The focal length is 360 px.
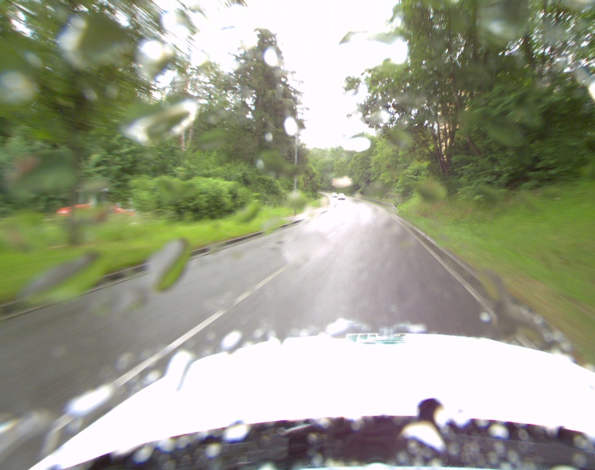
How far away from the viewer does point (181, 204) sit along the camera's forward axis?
822 inches

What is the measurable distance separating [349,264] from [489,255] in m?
3.16

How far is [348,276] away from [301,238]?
737 cm

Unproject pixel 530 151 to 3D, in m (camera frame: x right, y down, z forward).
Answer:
(10.21, -3.56, 13.80)

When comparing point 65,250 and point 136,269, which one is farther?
point 65,250

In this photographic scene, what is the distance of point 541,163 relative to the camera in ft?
41.4

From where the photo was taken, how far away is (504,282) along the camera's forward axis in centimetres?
551

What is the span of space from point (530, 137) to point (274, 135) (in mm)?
31613

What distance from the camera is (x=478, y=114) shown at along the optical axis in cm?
1465

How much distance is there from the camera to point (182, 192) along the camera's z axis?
21.3 metres

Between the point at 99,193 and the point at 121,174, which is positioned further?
the point at 121,174

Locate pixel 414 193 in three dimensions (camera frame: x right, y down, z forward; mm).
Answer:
(13162, -4479, 38351)

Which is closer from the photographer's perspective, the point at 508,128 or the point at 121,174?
the point at 508,128

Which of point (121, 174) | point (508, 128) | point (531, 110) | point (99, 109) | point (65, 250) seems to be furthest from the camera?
point (121, 174)

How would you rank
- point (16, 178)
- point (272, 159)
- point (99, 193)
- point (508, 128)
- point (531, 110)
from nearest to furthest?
point (531, 110) < point (508, 128) < point (99, 193) < point (16, 178) < point (272, 159)

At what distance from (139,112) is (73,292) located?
245 inches

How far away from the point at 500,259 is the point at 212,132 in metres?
52.9

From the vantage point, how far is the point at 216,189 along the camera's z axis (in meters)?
23.7

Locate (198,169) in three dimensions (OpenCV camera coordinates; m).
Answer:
(-8.91, -6.22, 36.11)

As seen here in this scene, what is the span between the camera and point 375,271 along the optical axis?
7.27m

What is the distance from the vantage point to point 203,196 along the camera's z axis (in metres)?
22.6

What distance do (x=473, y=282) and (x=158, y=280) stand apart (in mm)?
6010

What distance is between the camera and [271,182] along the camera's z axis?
45.0 m
